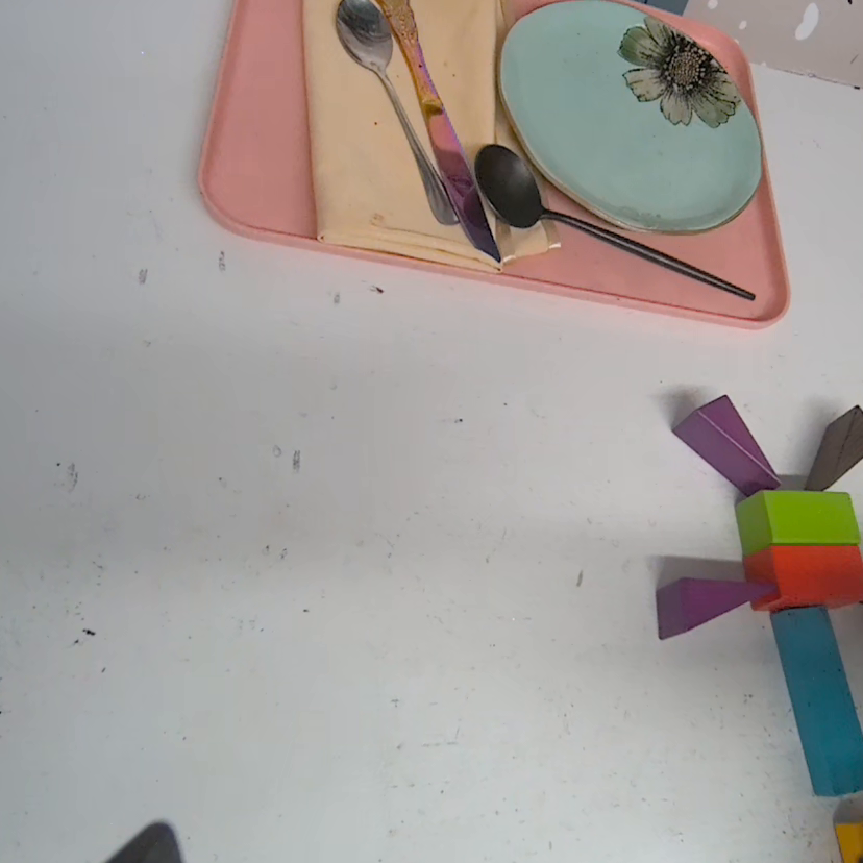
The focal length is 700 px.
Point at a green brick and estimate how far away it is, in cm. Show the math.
Position in the image: (786, 518)
Edge pixels: (738, 525), (853, 514)
Size in pixels = √((853 - 738)² + (525 - 514)²) = 116 px
True size ≈ 6.7 cm
Distance from the camera = focal length × true size / size in pixels = 700 × 6.7 / 116 = 40.4 cm
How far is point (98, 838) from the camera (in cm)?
27.8
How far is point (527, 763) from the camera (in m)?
0.336
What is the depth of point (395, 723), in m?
0.325
